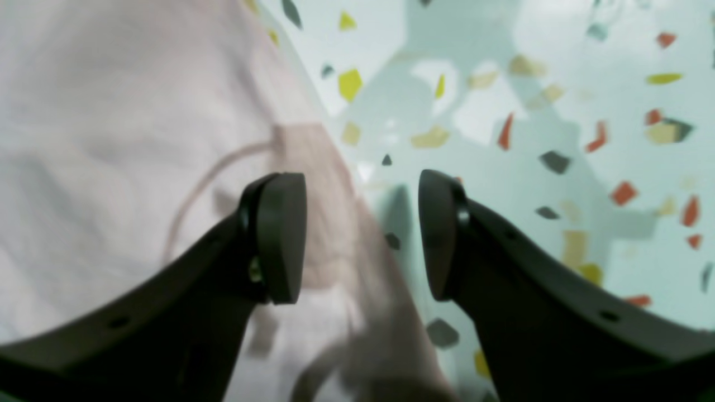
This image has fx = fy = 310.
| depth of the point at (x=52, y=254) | 149 mm |
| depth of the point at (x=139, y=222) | 144 mm |
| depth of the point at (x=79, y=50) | 137 mm |
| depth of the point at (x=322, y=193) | 136 mm |
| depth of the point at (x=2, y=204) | 146 mm |
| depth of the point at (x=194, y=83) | 135 mm |
